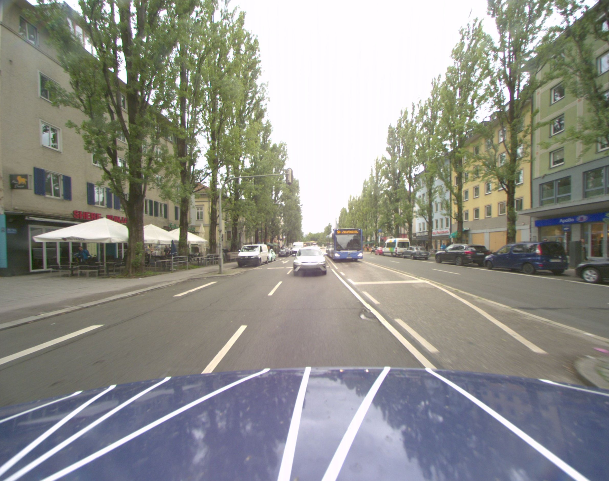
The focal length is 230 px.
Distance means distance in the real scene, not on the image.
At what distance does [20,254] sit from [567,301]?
2465 centimetres

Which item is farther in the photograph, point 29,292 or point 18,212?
point 18,212

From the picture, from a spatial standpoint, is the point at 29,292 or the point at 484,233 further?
the point at 484,233

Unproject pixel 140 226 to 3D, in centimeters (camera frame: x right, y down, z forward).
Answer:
(-937, -79, 1363)

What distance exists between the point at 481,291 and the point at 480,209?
29098 millimetres

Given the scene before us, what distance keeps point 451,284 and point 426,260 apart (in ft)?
58.2

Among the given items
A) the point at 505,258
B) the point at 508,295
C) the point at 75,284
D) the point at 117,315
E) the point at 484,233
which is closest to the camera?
the point at 117,315

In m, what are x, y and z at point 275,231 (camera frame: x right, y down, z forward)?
(-6.18, -1.82, 51.40)

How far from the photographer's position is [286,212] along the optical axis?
2032 inches

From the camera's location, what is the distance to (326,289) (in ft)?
29.4

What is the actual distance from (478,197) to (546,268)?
2447cm

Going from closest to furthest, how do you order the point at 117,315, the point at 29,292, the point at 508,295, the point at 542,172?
the point at 117,315 < the point at 508,295 < the point at 29,292 < the point at 542,172

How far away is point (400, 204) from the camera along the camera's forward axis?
4024 centimetres

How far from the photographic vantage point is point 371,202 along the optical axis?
60773 mm

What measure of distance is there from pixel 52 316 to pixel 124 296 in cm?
232

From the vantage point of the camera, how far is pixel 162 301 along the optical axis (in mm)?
7777

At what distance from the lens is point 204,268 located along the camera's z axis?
19291mm

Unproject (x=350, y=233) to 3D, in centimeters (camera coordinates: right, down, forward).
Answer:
(405, -55, 2058)

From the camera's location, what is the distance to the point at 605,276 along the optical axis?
8193mm

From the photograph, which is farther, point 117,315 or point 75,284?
point 75,284

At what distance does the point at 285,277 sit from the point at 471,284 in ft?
28.3

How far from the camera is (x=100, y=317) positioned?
20.2ft

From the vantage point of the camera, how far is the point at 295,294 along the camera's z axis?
8183 mm
